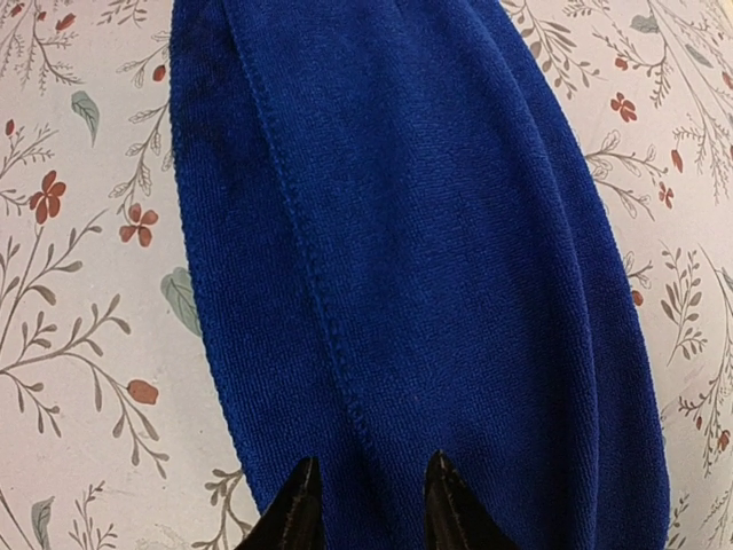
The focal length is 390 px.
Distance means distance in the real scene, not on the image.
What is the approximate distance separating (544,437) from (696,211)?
0.137m

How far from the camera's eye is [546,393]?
0.114 metres

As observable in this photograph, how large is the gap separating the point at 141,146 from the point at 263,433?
0.347 ft

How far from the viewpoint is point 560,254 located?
0.117m

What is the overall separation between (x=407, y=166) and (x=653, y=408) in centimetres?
12.8

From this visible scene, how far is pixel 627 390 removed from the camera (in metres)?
0.116

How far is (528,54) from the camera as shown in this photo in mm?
137

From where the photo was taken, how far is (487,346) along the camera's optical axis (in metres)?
0.115

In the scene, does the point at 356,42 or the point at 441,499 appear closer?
the point at 441,499

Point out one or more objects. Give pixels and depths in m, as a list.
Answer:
- royal blue cloth towel [435,229]: 0.119 m

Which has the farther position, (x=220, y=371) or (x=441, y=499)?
(x=220, y=371)

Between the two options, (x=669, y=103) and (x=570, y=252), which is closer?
(x=570, y=252)

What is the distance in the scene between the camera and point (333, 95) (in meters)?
0.125

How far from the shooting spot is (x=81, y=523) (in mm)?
93

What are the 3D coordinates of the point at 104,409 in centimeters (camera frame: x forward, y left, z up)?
(10.2, 8.6, -4.5)

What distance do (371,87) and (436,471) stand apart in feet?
0.398

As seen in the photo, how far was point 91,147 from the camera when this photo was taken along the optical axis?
0.116 meters

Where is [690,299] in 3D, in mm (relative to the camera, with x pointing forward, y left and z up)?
(134, -145, -12)
